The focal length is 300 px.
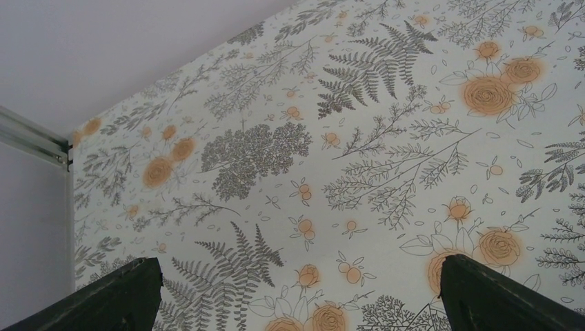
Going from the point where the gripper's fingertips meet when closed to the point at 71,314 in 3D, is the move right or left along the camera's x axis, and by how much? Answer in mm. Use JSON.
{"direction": "left", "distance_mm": 47}

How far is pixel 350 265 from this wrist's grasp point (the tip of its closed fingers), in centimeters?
17.4

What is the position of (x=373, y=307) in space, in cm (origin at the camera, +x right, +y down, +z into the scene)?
(6.4, 11.4, 23.6)

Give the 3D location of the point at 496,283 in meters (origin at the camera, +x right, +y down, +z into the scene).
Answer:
(0.048, 0.028, 0.069)

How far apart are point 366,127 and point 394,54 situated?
0.320ft

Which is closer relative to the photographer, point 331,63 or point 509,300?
point 509,300

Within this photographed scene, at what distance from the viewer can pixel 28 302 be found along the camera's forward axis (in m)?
0.320

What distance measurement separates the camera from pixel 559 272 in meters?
0.213

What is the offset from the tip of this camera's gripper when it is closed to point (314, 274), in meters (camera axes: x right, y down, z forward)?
(0.017, 0.061, 0.164)

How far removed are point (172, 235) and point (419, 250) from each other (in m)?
0.243

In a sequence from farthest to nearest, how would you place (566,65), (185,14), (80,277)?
(185,14) > (80,277) > (566,65)

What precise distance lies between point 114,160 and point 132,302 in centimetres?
36.7

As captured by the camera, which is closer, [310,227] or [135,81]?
[310,227]

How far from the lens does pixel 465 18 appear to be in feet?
1.070

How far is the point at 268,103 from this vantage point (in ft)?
1.163

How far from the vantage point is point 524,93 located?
273 millimetres

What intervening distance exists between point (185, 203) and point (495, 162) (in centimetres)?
30.6

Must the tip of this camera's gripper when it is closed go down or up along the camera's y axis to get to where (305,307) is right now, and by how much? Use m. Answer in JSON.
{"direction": "down", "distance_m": 0.086}

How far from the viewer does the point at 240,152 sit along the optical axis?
0.337 m

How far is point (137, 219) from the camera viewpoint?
1.110 ft

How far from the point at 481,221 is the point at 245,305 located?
0.212 meters

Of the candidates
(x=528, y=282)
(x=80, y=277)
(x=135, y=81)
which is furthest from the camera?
(x=135, y=81)

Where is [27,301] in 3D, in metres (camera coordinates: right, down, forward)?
(-0.288, 0.147, 0.320)

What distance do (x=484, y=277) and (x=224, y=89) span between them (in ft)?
1.194

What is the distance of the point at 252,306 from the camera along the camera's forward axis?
10.36 inches

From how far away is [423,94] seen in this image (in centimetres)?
30.2

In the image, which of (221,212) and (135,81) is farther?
(135,81)
